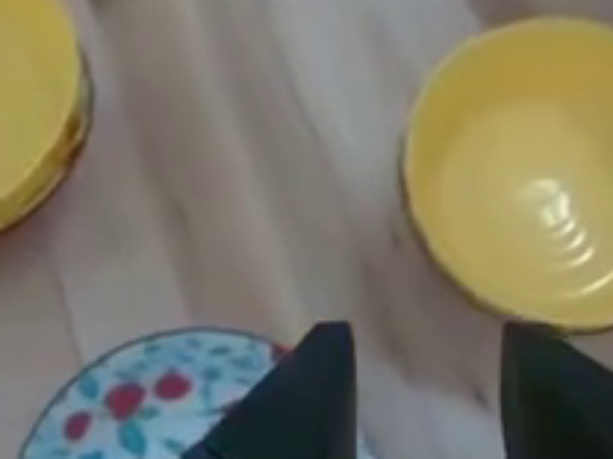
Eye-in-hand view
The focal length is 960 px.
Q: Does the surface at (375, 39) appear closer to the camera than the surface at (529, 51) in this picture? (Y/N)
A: N
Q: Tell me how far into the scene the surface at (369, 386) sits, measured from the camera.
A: 38.8 centimeters
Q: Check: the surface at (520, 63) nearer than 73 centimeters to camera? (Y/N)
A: Y
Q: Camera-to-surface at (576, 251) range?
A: 38.1 centimeters
